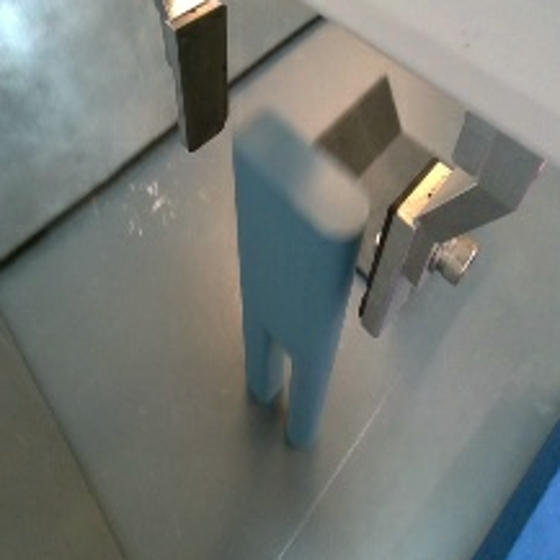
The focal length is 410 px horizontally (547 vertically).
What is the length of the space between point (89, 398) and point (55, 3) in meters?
0.235

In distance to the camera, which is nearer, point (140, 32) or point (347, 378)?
point (347, 378)

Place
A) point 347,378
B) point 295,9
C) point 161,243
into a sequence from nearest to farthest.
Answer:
point 347,378, point 161,243, point 295,9

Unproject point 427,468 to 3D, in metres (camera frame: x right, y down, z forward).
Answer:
(0.088, 0.085, 0.245)

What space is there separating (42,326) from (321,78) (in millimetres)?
307

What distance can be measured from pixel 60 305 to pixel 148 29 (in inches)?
7.65

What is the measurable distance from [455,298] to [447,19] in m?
0.259

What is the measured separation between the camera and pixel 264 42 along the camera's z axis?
41.1 centimetres

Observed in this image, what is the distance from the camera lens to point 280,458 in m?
0.244

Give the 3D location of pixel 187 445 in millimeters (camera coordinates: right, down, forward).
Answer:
(-57, 76, 244)

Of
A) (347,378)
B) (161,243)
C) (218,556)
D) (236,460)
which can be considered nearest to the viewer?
(218,556)

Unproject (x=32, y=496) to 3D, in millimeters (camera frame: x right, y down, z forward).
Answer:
(-127, 84, 197)

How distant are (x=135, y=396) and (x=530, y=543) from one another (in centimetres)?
21.9

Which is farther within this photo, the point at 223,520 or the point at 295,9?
the point at 295,9

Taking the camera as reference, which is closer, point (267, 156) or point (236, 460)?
point (267, 156)

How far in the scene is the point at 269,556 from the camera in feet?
0.720

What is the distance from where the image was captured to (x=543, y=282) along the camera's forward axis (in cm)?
31.0

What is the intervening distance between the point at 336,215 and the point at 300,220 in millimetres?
12

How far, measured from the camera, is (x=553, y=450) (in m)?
0.229

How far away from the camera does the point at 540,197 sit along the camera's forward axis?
34.9 centimetres

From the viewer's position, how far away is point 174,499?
23.0 centimetres

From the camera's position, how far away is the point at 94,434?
0.244m

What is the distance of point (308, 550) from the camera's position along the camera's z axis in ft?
0.727
